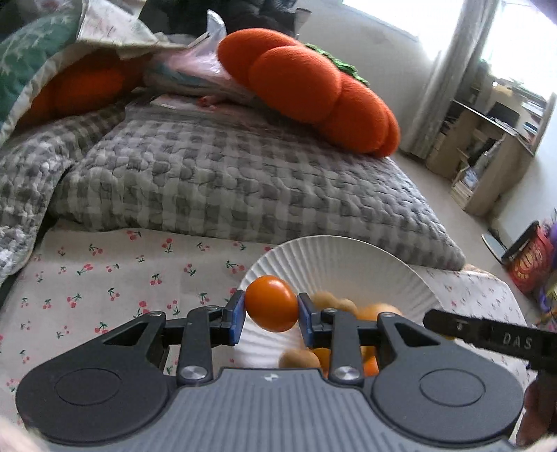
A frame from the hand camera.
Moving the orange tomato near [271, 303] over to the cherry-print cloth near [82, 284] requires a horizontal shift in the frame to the left.
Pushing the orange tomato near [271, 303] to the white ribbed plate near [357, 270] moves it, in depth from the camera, farther
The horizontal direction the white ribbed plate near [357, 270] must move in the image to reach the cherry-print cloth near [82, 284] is left.
